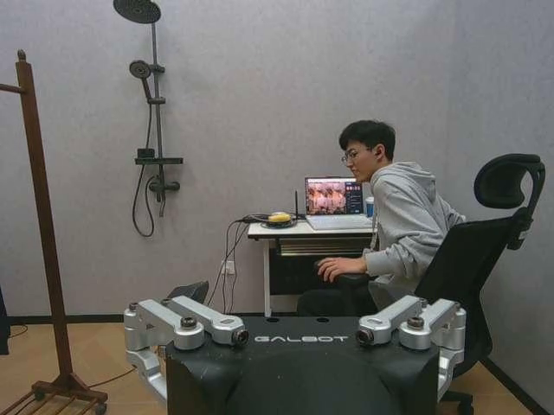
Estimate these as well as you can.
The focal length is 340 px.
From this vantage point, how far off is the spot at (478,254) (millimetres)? Around 1024 millimetres.
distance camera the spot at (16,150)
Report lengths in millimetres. Roughly 2138 millimetres.
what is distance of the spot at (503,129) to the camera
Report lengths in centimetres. Looks like 160.7 centimetres.
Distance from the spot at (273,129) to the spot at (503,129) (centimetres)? About 121.1 centimetres, straight-line.
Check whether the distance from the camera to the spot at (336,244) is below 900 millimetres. nope
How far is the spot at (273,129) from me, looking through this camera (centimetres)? That's 211.6 centimetres.
